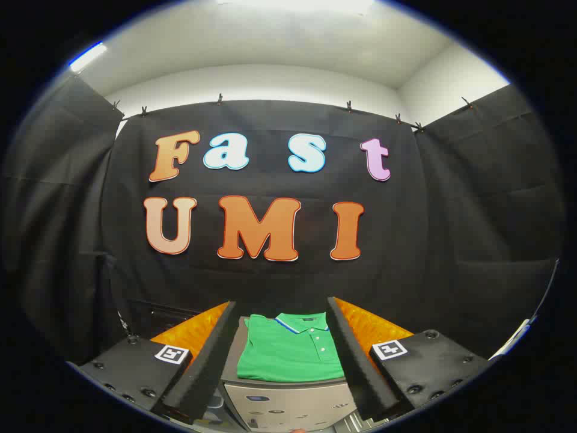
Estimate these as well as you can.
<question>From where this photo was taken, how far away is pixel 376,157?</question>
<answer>36.7 inches.</answer>
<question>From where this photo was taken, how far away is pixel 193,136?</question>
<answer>33.7 inches.</answer>
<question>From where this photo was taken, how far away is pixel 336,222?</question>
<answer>34.8 inches.</answer>
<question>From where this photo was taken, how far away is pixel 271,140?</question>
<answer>35.1 inches.</answer>
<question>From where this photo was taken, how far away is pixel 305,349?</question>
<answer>13.8 inches.</answer>
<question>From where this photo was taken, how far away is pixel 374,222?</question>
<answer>35.4 inches.</answer>
